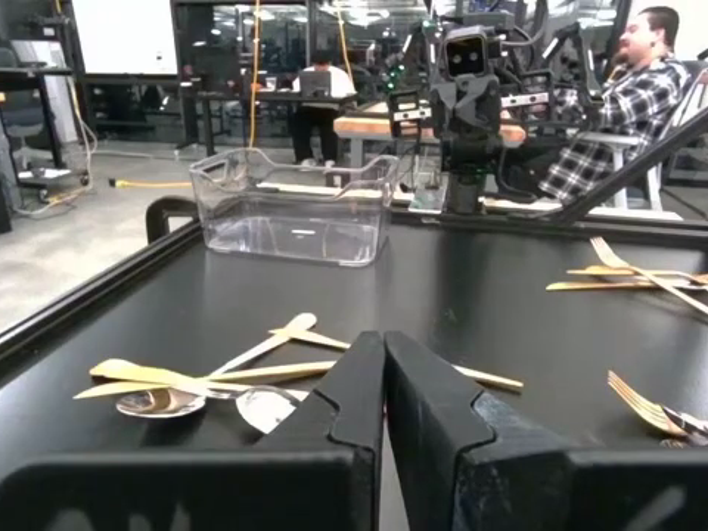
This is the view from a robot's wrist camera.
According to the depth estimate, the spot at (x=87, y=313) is 462 mm from the camera.
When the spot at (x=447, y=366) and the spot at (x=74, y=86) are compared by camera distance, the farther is the spot at (x=74, y=86).
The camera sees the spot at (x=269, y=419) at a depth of 317 mm.
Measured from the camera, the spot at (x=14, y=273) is 2529 mm away.
